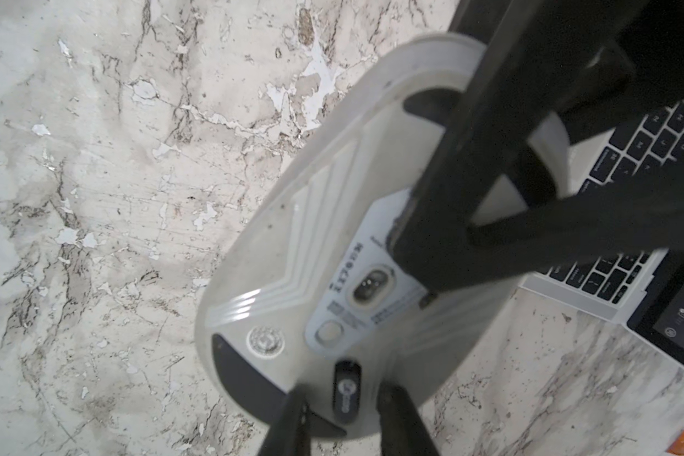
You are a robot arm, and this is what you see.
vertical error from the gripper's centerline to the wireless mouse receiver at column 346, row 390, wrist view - up 1.0 cm
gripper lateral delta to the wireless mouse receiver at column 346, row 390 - right 0.2 cm
